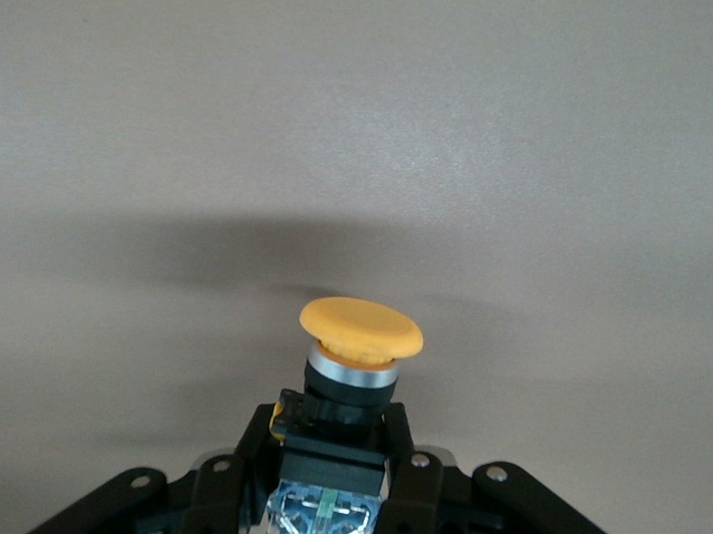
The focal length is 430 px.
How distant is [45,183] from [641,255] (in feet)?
0.854

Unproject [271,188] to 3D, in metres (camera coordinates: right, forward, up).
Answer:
(-0.036, 0.183, 0.033)

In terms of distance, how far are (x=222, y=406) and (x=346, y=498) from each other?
3.45 inches

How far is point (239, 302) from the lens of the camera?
190 millimetres

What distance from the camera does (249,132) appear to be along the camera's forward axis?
179mm

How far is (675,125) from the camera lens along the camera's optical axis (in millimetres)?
183

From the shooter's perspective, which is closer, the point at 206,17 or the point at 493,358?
the point at 206,17

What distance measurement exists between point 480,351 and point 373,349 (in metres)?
0.089

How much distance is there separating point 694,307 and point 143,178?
0.253m

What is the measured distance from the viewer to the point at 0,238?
0.183 m

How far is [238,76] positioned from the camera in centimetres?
17.5

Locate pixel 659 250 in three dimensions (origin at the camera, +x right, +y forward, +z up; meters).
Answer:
(0.137, 0.192, 0.008)

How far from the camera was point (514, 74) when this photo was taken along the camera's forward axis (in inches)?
7.02

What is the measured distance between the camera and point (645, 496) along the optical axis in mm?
212

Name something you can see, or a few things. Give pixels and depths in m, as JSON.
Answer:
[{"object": "button", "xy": [362, 335], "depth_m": 0.129}]

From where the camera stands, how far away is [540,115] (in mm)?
181
